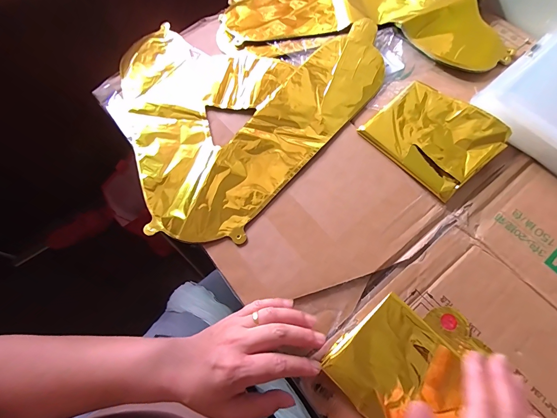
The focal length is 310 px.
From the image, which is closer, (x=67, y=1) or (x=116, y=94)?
(x=116, y=94)

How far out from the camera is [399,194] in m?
0.370

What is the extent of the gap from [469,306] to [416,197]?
0.424 feet

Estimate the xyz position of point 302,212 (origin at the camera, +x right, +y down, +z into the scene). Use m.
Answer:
(0.028, 0.005, 0.367)

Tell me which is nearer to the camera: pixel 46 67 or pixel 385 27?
pixel 385 27

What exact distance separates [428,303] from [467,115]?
24.5cm

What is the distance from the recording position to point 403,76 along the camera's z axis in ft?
1.486

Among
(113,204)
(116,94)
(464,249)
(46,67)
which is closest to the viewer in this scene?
(464,249)

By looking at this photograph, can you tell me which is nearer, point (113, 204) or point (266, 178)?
point (266, 178)

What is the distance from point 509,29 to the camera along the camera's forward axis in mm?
490

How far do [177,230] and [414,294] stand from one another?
272 mm

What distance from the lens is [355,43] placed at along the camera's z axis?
456 millimetres

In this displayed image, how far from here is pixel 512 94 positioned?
1.283ft

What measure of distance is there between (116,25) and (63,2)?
0.138 m

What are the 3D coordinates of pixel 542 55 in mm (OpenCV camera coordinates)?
(360, -210, 421)

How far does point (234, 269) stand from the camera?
34.5 cm

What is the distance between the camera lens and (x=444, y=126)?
0.397 m

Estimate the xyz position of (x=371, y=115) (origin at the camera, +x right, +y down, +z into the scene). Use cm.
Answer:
(12.6, -12.6, 41.8)

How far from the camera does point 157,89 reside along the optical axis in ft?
1.496

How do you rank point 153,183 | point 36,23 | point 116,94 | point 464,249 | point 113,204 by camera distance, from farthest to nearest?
point 113,204 → point 36,23 → point 116,94 → point 153,183 → point 464,249

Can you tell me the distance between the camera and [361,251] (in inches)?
13.66

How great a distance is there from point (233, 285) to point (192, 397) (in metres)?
0.110

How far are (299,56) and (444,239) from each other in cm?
33.1
